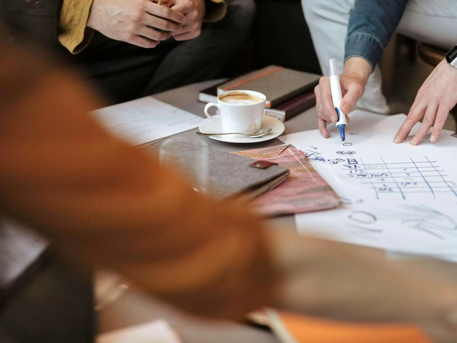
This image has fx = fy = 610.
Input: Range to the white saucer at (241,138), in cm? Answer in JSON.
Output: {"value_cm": 101.0}
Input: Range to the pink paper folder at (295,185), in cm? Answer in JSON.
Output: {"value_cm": 85.6}
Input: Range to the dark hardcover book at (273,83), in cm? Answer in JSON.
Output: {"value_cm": 121.4}
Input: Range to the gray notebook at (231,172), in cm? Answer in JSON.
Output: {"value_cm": 83.7}
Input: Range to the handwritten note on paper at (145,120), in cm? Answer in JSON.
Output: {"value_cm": 111.7}
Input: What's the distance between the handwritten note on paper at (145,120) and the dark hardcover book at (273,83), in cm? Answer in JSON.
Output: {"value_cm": 27.2}
